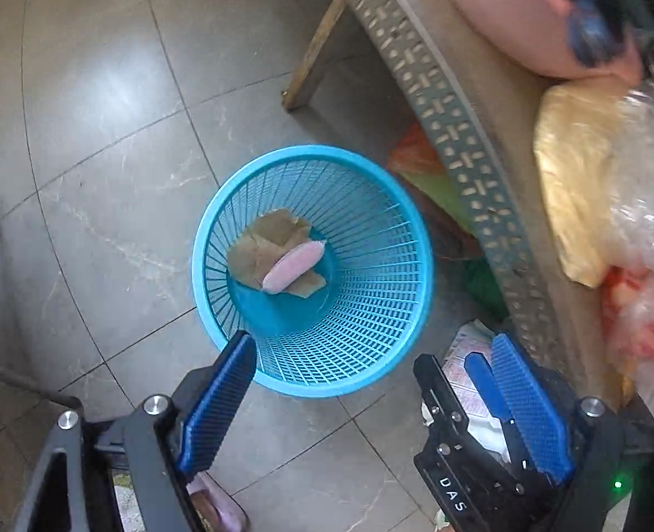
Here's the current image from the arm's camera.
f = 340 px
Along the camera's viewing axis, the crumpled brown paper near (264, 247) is 0.46 m out.
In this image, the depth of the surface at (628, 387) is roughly 0.26 m.
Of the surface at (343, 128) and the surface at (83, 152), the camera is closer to the surface at (83, 152).
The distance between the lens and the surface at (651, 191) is 0.16 m.
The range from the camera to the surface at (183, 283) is 0.47 m.
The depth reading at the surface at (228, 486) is 0.46 m.
